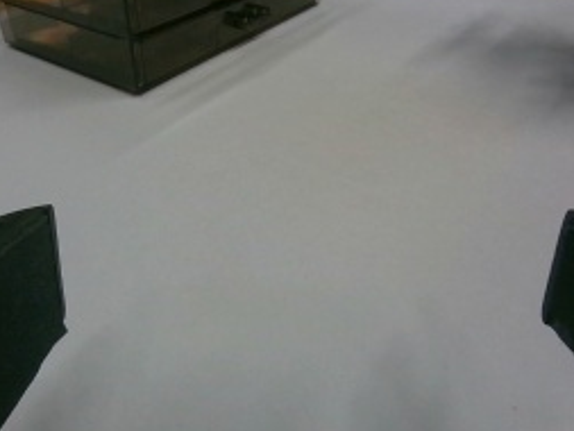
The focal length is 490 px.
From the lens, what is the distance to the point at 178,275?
0.186 m

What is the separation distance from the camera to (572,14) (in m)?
0.468

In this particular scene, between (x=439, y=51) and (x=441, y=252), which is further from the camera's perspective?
(x=439, y=51)

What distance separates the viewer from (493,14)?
0.456 metres

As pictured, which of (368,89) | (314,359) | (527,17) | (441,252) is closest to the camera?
(314,359)

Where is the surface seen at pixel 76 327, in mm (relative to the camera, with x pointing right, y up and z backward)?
(-72, -39, -164)

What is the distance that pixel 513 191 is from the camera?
0.246m

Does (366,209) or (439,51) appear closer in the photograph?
(366,209)

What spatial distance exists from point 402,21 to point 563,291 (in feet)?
1.274

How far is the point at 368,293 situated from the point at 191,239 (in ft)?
0.243

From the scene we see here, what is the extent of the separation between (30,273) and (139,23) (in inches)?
9.01

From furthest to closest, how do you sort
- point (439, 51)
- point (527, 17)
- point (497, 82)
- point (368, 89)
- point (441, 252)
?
point (527, 17)
point (439, 51)
point (497, 82)
point (368, 89)
point (441, 252)

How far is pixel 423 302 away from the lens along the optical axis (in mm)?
187

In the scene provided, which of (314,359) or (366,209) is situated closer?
(314,359)

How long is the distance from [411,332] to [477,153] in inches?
5.27

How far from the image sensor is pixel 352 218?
220 millimetres

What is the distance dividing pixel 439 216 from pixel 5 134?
224 millimetres

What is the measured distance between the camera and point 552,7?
1.579 feet

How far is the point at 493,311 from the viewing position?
187 mm

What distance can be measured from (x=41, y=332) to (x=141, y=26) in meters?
0.234

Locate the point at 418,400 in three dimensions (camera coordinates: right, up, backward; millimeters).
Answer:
(41, -58, -157)

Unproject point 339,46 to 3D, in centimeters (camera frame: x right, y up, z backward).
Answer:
(3.9, 12.9, -37.5)

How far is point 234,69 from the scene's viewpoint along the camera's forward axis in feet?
1.082
